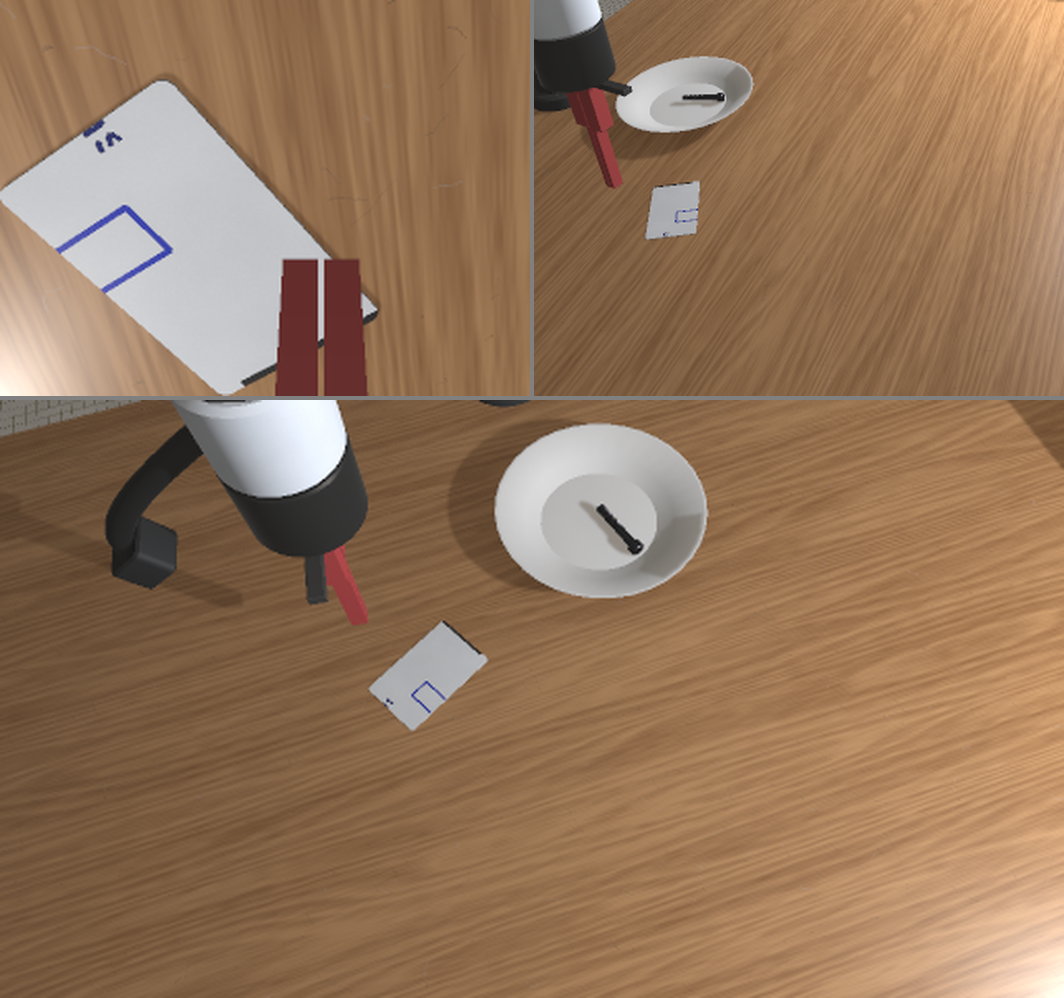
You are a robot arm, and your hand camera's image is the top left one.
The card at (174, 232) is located 72 mm from the end effector's fingertips.
